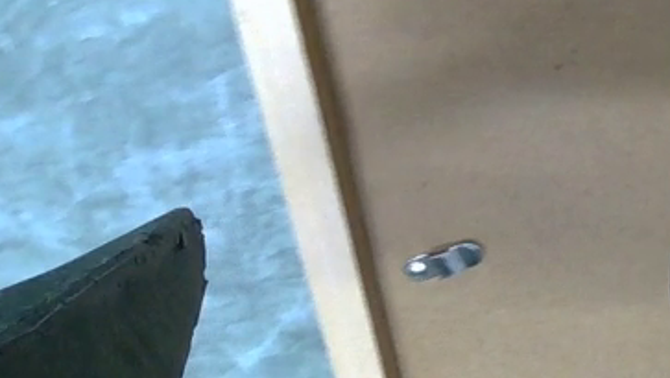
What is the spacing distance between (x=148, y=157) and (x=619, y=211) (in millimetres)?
132

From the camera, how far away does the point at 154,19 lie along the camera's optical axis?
21.5 centimetres

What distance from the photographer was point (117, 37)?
221mm

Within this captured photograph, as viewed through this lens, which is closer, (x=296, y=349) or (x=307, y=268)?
(x=307, y=268)

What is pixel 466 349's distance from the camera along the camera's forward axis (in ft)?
0.78

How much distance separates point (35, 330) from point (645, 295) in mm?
167

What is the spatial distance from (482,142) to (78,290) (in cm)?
12.2

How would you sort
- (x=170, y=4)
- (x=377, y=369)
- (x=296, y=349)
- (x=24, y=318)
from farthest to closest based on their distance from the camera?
(x=296, y=349) → (x=377, y=369) → (x=170, y=4) → (x=24, y=318)

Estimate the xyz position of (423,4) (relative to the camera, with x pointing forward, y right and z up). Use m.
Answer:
(0.192, 0.022, 0.045)

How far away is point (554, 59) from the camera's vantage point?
18.9 centimetres

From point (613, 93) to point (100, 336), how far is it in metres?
0.13

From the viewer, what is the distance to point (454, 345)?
239 millimetres

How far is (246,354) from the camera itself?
10.48 inches

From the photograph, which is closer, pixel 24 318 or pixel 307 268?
pixel 24 318

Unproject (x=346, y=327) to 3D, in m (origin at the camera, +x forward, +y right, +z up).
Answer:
(0.228, 0.004, -0.038)

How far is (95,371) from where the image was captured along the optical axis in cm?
11.3

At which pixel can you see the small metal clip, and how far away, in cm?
[443,262], 22.3 cm

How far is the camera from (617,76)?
187 mm
